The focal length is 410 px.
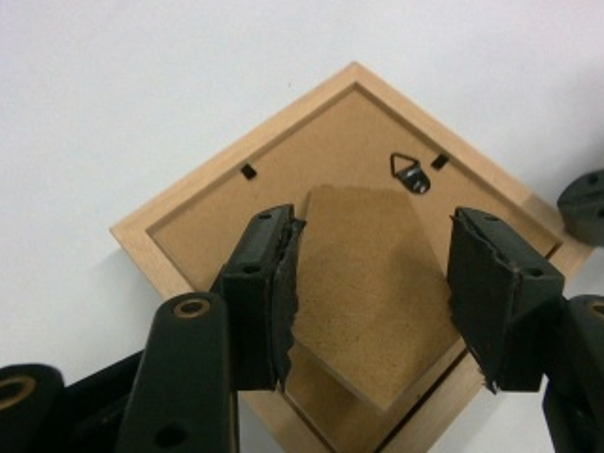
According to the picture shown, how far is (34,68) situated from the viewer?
22.7 centimetres

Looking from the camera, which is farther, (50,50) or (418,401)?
(50,50)

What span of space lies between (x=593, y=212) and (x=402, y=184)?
0.06 meters

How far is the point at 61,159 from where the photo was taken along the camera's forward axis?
0.20 metres

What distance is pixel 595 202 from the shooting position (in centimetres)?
11.3

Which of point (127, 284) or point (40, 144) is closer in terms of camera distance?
point (127, 284)

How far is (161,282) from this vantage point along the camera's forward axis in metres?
0.14

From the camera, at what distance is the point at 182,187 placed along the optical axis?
0.499ft

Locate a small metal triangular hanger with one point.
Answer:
(410, 172)

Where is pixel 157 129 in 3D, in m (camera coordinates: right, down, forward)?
(-0.069, -0.047, 0.204)

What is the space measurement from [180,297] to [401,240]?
0.223ft

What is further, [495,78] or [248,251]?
[495,78]

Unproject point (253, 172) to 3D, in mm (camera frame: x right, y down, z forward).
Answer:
(-18, -20, 156)

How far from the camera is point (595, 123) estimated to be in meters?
0.19

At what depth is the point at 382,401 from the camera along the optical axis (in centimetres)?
9.4

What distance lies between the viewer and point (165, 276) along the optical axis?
5.39 inches

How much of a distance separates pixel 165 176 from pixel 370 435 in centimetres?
13.9

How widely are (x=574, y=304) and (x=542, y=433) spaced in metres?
0.10
